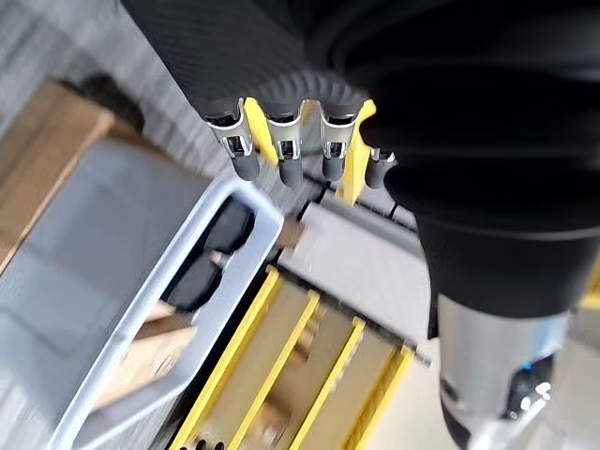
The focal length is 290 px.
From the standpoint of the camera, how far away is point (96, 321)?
442mm

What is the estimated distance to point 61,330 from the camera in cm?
44.9

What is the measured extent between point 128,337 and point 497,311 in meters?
0.49

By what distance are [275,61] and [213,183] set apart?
0.39m

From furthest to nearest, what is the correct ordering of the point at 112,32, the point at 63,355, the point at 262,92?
the point at 112,32
the point at 63,355
the point at 262,92

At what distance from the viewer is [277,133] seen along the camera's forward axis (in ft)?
0.47

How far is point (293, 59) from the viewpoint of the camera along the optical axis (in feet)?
0.21

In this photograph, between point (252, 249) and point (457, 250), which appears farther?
point (252, 249)

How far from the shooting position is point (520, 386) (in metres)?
0.06

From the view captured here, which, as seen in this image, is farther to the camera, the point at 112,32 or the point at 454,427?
the point at 112,32

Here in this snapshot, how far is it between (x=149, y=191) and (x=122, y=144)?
10.5 centimetres

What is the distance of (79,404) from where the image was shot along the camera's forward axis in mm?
413

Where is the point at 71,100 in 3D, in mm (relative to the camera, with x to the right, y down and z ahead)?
(-403, -242, 502)

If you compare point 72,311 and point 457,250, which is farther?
point 72,311

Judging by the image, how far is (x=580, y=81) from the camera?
4.2cm

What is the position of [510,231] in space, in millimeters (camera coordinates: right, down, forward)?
(36, -2, 52)

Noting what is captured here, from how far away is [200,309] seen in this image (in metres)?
0.72

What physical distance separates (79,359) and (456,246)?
552 mm

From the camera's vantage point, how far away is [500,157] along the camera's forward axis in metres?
0.05

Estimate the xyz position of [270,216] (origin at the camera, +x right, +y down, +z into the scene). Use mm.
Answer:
(-86, -62, 693)

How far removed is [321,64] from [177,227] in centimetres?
43.2

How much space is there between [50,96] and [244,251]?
0.46 metres

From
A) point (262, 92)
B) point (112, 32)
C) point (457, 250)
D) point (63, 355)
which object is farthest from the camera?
point (112, 32)
